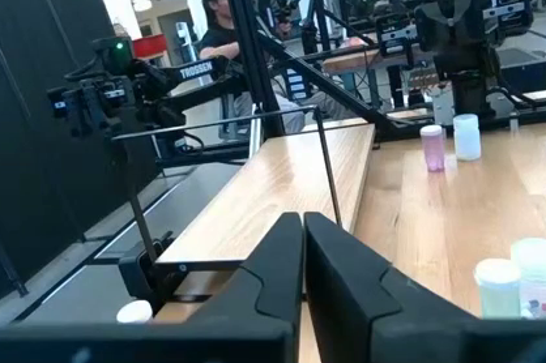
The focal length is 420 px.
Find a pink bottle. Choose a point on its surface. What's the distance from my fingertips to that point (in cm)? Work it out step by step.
Where the fingertips would meet: at (312, 228), depth ~ 10.9 cm
Pink bottle: at (431, 132), depth ~ 58.2 cm
Ahead = object depth - fingertip depth = 58.2 - 10.9 = 47.3 cm
Right of the fingertips ~ 21.1 cm
Down from the fingertips ~ -5.2 cm
Total distance = sqrt(ahead**2 + right**2 + down**2) = sqrt(47.3**2 + 21.1**2 + (-5.2)**2) = 52.1 cm
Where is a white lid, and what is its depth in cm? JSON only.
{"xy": [495, 273], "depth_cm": 27.6}
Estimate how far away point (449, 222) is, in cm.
46.5
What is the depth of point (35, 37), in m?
2.890
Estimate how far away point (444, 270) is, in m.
0.389
